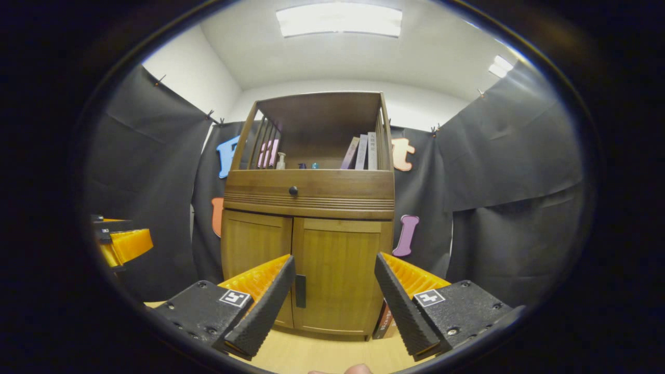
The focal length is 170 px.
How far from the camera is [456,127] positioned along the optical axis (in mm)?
892

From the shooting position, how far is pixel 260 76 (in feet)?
6.063

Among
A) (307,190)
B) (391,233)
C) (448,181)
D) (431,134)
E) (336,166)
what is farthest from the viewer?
(431,134)

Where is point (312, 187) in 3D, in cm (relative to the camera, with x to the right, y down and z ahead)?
(-6.0, -1.1, 46.3)

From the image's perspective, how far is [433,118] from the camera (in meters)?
1.870

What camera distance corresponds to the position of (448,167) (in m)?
1.027

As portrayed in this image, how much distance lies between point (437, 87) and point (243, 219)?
10.973 ft

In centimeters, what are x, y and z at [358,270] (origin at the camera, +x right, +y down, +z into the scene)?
(6.7, 24.3, 39.6)

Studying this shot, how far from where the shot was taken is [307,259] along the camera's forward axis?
1.363ft

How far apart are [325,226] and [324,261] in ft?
0.364

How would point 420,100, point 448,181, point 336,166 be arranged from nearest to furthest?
point 336,166
point 448,181
point 420,100

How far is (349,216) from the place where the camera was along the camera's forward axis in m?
0.429

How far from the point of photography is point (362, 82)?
2.050 meters

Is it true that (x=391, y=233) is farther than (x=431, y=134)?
No

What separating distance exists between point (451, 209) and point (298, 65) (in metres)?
2.702

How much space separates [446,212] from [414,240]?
35.1cm

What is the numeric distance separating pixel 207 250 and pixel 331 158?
1.005m

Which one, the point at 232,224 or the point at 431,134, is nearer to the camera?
the point at 232,224

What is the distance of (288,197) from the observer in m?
0.459

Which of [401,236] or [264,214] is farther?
[401,236]

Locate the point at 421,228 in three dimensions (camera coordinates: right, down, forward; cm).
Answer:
(60.1, 29.7, 101.2)

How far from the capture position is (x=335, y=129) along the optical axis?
921 mm

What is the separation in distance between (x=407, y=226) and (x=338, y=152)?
2.284 ft
